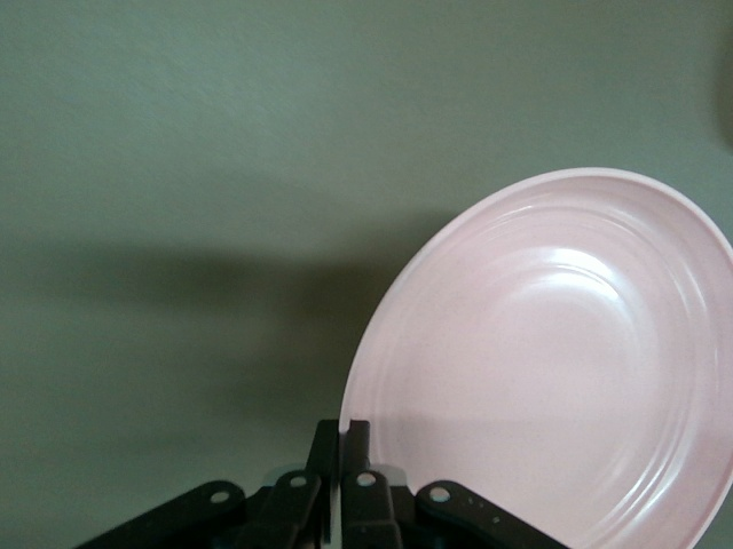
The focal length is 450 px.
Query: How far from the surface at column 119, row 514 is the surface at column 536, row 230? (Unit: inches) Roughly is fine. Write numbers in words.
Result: Eleven inches
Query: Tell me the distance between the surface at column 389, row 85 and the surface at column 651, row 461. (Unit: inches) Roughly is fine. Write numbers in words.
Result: Ten inches
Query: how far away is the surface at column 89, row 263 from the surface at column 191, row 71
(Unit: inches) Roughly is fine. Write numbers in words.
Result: Four inches
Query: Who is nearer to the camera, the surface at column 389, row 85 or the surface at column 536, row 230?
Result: The surface at column 536, row 230
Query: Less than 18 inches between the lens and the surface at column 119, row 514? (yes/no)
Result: Yes
